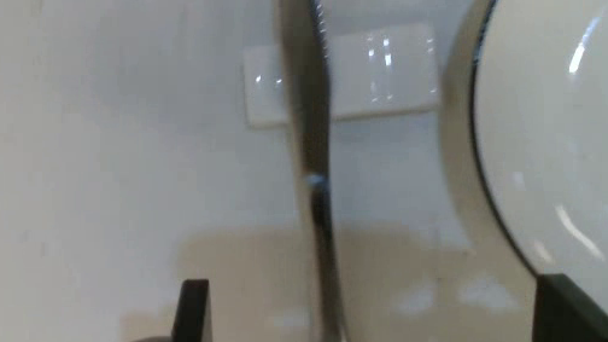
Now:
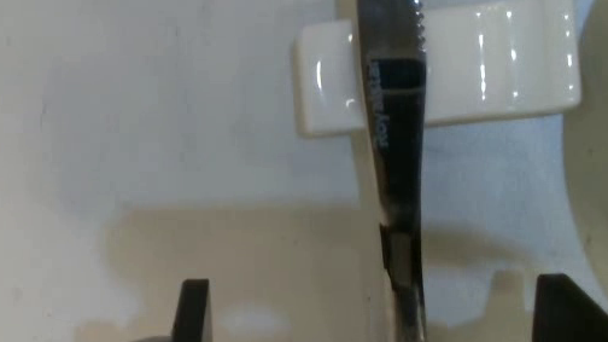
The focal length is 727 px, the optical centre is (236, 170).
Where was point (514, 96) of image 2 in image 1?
[394, 96]
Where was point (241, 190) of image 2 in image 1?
[208, 169]
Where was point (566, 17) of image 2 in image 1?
[430, 40]
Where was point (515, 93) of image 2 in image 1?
[395, 94]
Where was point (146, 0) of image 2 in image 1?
[138, 29]
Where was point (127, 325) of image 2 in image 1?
[124, 270]
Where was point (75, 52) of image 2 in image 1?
[87, 68]
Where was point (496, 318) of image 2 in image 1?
[392, 261]
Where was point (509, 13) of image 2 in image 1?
[388, 37]
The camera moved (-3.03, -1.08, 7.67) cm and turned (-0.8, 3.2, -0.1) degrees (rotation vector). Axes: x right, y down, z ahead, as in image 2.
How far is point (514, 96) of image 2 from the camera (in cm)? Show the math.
In image 1: (394, 96)
Lens distortion: small
Without the rotation = (394, 96) rotated by (0.8, -3.2, 0.1) degrees = (352, 87)
Parallax in x = 352 - 514 = -162 px
Pixels from centre = 352 - 236 = 116 px
Depth = (focal length * move right - pixels from centre * move ahead) / parallax = (727 * (-3.03) - 116 * 7.67) / (-162) = (-2202.81 - 889.72) / (-162) = -3092.53 / (-162) = 19.1 cm
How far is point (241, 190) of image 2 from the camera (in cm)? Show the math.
In image 1: (208, 169)
Lens distortion: small
Without the rotation = (208, 169) rotated by (0.8, -3.2, 0.1) degrees = (167, 159)
Parallax in x = 167 - 241 = -74 px
Pixels from centre = 167 - 236 = -69 px
Depth = (focal length * move right - pixels from centre * move ahead) / parallax = (727 * (-3.03) - (-69) * 7.67) / (-74) = (-2202.81 - (-529.23)) / (-74) = -1673.58 / (-74) = 22.6 cm
